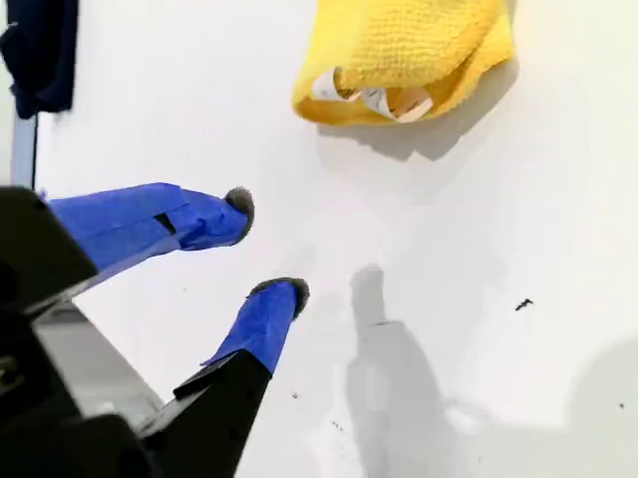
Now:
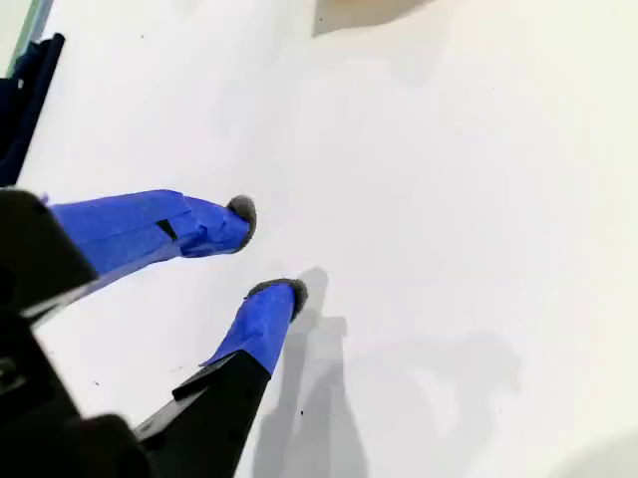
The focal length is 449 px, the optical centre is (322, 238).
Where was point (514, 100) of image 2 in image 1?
out of view
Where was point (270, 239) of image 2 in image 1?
[535, 213]
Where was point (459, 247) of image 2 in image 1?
out of view
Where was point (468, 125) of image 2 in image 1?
out of view
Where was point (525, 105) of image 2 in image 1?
out of view
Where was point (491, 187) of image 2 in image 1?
out of view
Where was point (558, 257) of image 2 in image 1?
out of view
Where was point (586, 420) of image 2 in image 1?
out of view
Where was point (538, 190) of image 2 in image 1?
out of view
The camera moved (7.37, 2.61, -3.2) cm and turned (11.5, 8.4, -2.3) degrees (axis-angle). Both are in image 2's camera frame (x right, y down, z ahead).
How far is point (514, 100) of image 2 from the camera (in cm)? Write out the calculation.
In image 1: out of view, so can't triangulate
Depth ~ 14.1 cm
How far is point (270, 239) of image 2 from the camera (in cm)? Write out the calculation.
In image 1: (535, 213)
Lens distortion: small
Corrected for the turn = (535, 213) rotated by (-11.5, -8.4, 2.3) degrees = (460, 310)
Shift in x = 460 - 270 = 190 px
Pixels from centre = 460 - 322 = 138 px
Depth = (focal length * move right - pixels from centre * move ahead) / shift = (449 * 7.37 - 138 * (-3.2)) / 190 = (3309.13 - (-441.6)) / 190 = 3750.73 / 190 = 19.7 cm
